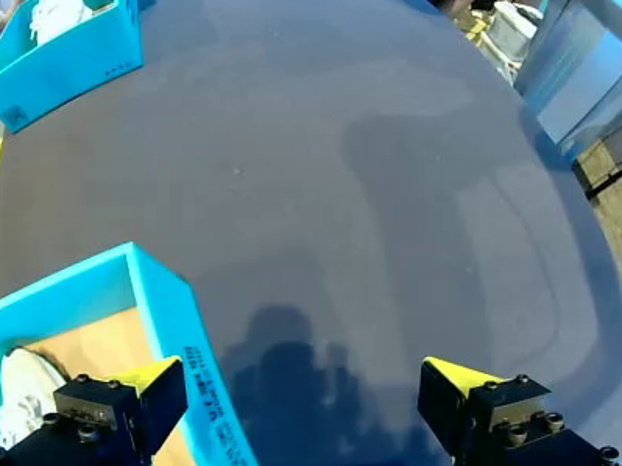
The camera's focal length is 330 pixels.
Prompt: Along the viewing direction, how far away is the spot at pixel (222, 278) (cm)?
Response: 35.6

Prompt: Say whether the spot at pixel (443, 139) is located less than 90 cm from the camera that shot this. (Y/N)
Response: Y

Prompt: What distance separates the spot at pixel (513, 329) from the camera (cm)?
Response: 35.1

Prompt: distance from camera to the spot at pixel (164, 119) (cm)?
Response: 43.3

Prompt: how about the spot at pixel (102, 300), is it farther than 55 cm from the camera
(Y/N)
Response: N

